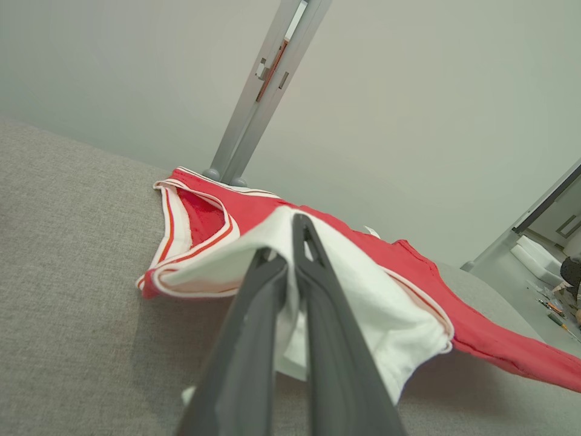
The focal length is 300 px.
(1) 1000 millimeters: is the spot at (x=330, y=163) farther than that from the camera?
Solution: No.
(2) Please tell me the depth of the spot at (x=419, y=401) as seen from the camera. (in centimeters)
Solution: 25.0 centimeters.
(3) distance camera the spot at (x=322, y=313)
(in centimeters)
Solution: 7.0 centimeters.
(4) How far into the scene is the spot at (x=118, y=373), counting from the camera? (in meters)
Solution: 0.156 meters.
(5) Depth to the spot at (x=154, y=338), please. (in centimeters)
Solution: 18.0 centimeters.
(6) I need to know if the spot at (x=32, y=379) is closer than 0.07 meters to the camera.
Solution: No.
